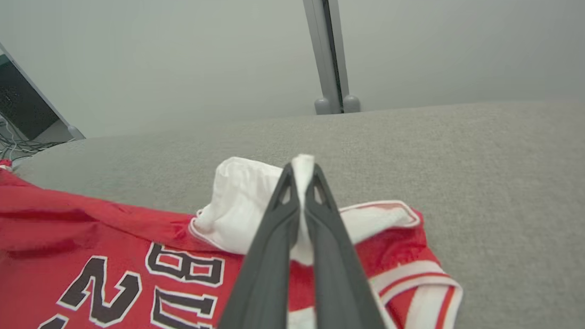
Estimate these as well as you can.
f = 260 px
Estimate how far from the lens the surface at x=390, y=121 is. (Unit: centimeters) Around 29.9 cm.
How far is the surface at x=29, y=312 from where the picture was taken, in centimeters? Depth: 21.1 cm.
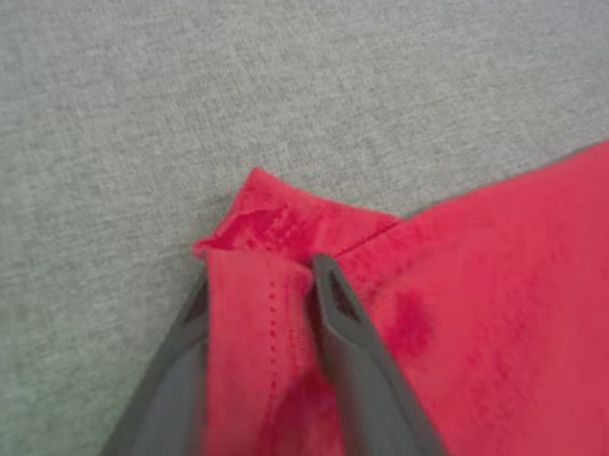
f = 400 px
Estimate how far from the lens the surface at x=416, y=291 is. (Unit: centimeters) Around 10.3 cm.
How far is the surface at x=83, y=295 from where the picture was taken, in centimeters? Depth: 8.5 cm.
